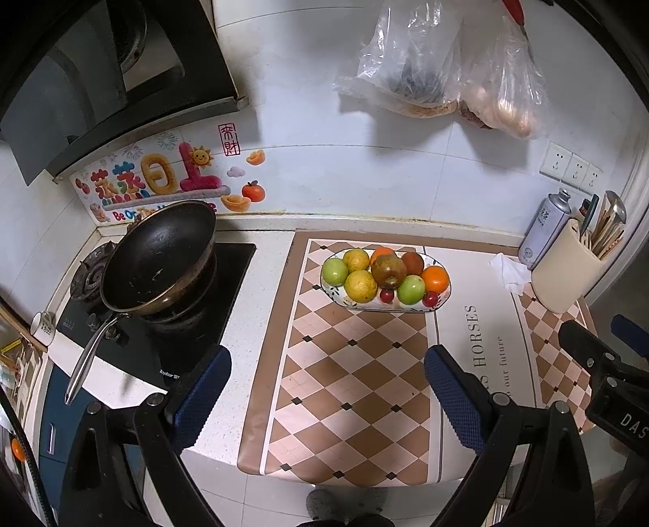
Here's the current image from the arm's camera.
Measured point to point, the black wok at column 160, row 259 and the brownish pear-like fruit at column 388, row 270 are 51.8 cm apart.
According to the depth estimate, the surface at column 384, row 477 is 28.3 cm from the camera.
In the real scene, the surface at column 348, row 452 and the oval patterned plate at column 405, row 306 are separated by 29.0 cm, point to point.
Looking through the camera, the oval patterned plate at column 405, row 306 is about 46.7 cm away.
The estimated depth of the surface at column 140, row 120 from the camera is 32.2 cm.
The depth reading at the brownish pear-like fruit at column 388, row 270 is 42.8 cm.
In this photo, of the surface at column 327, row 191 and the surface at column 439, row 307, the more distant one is the surface at column 327, row 191.
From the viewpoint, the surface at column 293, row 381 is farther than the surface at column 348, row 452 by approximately 8.1 cm.
